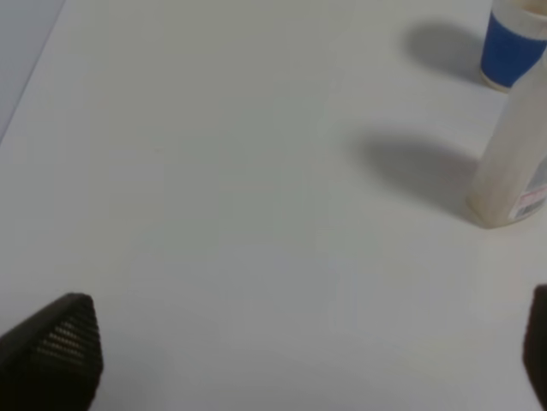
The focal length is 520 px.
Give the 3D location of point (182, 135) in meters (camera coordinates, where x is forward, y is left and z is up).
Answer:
(0.464, 0.081, 0.063)

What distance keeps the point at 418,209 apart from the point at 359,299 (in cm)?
9.0

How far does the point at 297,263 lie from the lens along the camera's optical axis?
38.5 cm

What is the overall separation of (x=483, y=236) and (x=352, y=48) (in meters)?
0.23

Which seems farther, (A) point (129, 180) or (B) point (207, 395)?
(A) point (129, 180)

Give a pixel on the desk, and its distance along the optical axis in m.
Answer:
[214, 214], 0.414 m

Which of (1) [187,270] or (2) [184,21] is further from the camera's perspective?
(2) [184,21]

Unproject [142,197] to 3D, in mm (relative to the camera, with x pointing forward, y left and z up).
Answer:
(427, 107, 6)

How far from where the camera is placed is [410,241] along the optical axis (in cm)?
39.0

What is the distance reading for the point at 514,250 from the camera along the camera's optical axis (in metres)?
0.38

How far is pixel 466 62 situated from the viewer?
49.7 cm

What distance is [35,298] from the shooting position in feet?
1.25

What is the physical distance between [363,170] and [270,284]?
0.13 m

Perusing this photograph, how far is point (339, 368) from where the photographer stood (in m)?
0.34

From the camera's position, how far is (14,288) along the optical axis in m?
0.39

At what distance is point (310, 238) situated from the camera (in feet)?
1.30

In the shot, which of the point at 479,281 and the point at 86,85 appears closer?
the point at 479,281

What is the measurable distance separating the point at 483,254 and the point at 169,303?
0.23 metres
